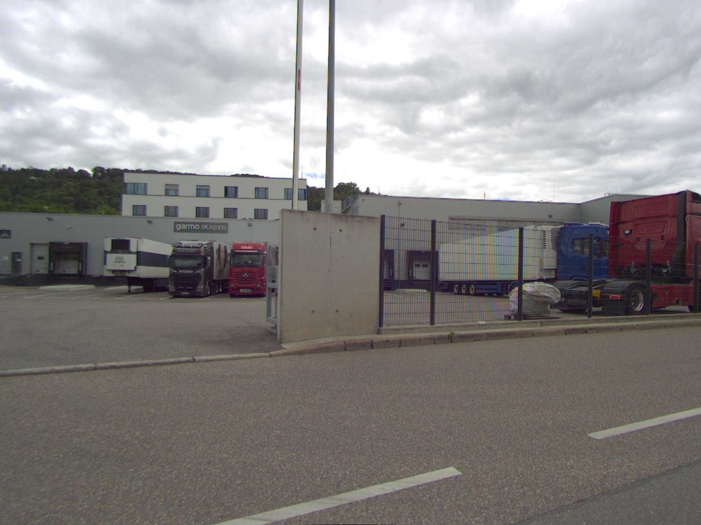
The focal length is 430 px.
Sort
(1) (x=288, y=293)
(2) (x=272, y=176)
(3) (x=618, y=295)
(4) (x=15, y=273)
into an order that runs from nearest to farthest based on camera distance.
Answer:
(1) (x=288, y=293), (3) (x=618, y=295), (4) (x=15, y=273), (2) (x=272, y=176)

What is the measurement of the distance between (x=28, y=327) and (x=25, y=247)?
151 ft

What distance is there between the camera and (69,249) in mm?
45176

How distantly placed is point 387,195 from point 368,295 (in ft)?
135

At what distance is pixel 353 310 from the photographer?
7970 millimetres

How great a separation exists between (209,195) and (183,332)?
72398 millimetres

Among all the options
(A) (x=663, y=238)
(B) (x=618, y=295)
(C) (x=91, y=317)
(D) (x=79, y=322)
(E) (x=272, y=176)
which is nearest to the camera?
(D) (x=79, y=322)

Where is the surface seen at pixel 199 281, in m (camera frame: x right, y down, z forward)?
(-10.38, 1.24, 29.72)

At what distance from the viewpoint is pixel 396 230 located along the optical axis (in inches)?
1906

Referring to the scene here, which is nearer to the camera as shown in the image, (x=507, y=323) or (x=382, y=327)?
(x=382, y=327)

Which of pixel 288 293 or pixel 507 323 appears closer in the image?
pixel 288 293

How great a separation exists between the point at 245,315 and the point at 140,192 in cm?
7312

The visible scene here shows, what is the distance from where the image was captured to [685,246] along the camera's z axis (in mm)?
13882

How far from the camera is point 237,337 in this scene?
743 cm

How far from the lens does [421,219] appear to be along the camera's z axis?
160ft

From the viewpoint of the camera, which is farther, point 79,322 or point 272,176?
point 272,176

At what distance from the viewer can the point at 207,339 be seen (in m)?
7.30

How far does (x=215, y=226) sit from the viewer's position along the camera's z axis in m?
46.3

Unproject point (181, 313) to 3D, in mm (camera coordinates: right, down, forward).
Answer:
(-4214, 1232, 10790)

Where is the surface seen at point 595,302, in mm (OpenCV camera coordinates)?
(7702, 1190, 13502)

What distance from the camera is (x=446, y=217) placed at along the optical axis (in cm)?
4901

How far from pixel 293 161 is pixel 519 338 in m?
5.52

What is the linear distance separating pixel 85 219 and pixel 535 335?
1898 inches
